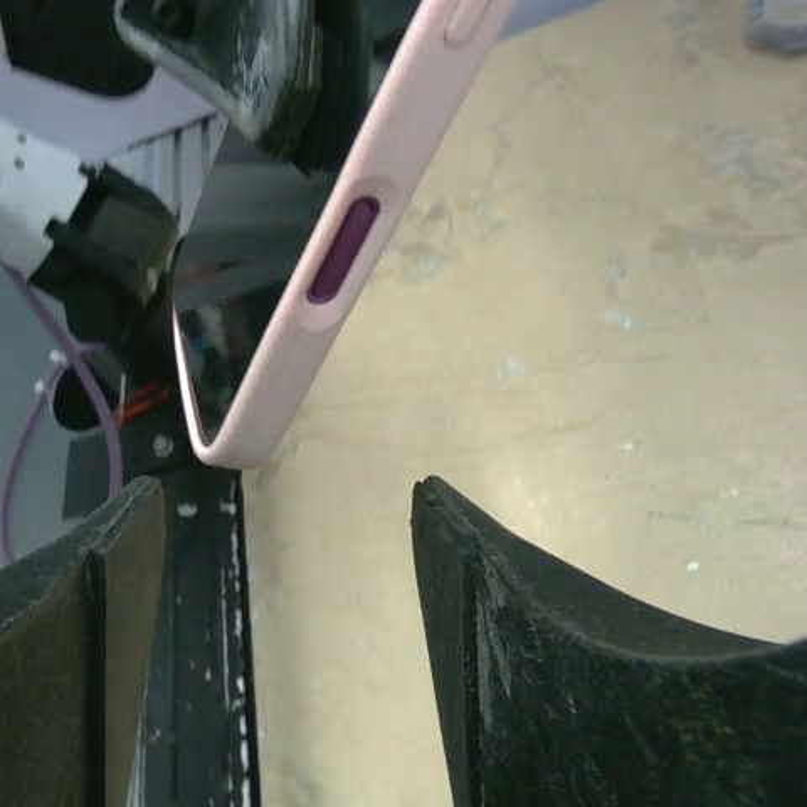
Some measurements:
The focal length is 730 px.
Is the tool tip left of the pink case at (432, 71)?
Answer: Yes
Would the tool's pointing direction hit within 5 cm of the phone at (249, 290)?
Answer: Yes
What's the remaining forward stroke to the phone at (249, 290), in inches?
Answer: 0.8 in in the pointing direction.
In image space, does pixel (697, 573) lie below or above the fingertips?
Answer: Pixel (697, 573) appears below the fingertips in the image.
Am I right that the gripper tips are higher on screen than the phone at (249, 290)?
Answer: No.
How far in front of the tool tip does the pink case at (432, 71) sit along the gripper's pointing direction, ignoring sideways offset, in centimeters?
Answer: 1.2 cm forward.
